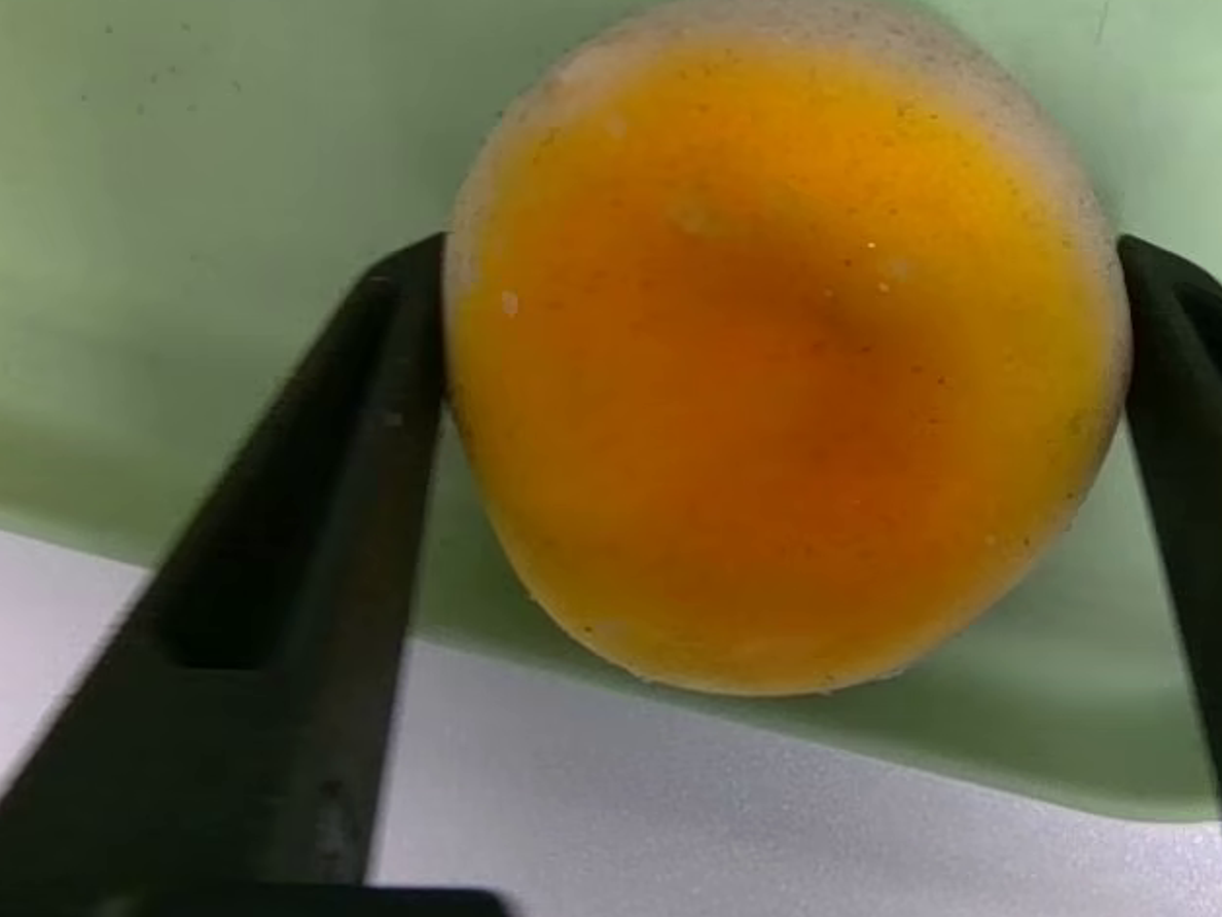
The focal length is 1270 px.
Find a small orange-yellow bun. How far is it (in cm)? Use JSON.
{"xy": [790, 335], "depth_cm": 10.3}
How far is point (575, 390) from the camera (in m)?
0.107
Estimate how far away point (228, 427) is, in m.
0.139
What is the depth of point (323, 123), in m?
0.132
